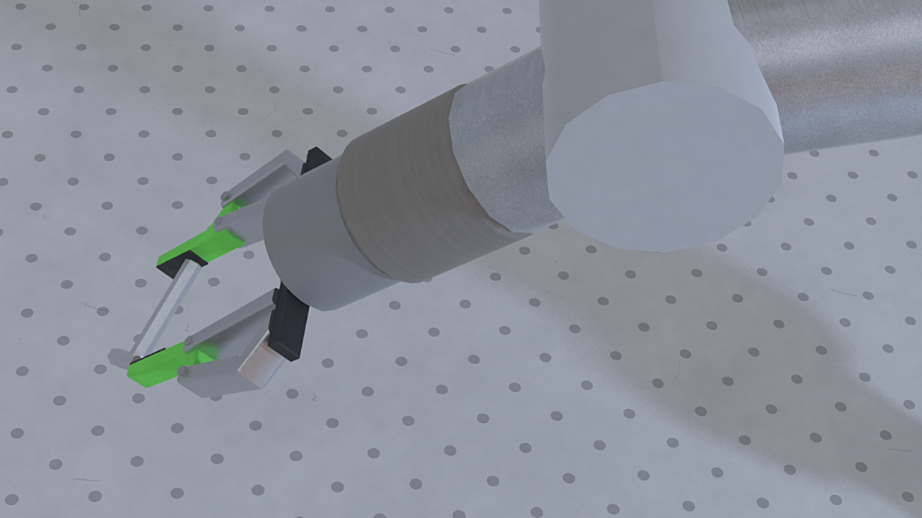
> Tell me the distance from the camera to the hex key seen at (158, 317). No need to be exact. Tell me briefly.
About 28 inches.
> Which object, pixel (335, 29) or pixel (629, 88), has more distance to the camera? Answer in a sentence.
It's pixel (335, 29).
> What distance is pixel (249, 249) from the camera at? No need to be exact. Tell me briefly.
Close to 40 inches.
> Depth of pixel (381, 283) from the viewer? No need to be exact. Tell me briefly.
Approximately 25 inches.
> How far is pixel (639, 76) from me, looking through this camera? No need to be exact. Tell me briefly.
Around 20 inches.
